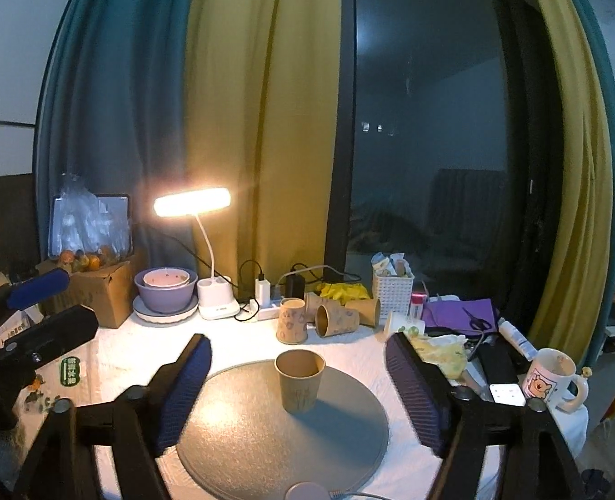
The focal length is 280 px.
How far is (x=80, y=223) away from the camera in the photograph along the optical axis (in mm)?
517

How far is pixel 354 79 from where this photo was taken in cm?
68.0

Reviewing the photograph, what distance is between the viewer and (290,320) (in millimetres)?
567

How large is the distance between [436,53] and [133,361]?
1.261 metres

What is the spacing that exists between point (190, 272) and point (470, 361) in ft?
2.321

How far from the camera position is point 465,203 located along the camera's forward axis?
3.011 ft

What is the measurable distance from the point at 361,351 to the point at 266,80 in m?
0.657

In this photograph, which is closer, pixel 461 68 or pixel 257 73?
pixel 257 73

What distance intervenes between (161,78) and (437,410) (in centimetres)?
78.6

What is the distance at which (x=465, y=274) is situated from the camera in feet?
3.277

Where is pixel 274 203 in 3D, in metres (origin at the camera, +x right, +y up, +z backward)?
(-0.081, 0.113, -0.676)

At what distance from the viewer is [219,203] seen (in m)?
0.538

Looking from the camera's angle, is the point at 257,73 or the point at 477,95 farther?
the point at 477,95

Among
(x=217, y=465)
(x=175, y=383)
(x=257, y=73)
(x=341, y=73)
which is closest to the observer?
(x=175, y=383)

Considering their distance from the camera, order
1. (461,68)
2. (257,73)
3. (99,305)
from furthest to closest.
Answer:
(461,68) > (257,73) > (99,305)

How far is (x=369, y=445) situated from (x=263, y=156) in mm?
617

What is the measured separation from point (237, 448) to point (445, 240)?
0.921 m

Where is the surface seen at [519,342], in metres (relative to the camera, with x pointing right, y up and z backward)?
(0.449, -0.189, -0.441)

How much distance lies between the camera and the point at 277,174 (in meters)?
0.652

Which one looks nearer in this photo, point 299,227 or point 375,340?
point 375,340

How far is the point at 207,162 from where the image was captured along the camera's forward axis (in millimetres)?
600

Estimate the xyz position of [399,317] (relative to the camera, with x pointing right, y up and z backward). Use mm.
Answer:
(198, -143, -567)

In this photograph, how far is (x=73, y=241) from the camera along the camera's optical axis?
1.589ft
